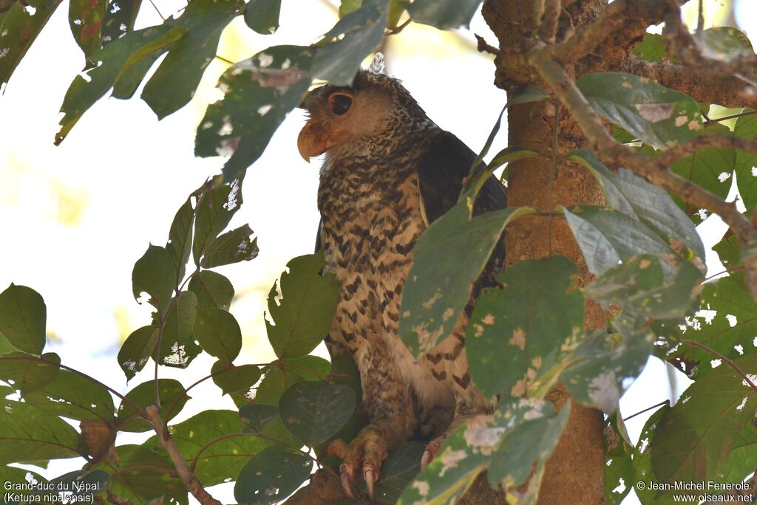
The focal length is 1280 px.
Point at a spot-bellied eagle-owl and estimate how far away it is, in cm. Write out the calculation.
Pixel: (376, 259)
Edges: (370, 492), (373, 69)
Size in pixels = sqrt((373 - 370)^2 + (492 - 69)^2) = 423 px
Physical size ≈ 47.0 cm
Distance = focal length * physical size / size in pixels = 1280 * 47.0 / 423 = 142.2 cm
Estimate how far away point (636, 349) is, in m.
0.81
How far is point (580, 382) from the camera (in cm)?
80.5
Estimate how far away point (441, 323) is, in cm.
86.8
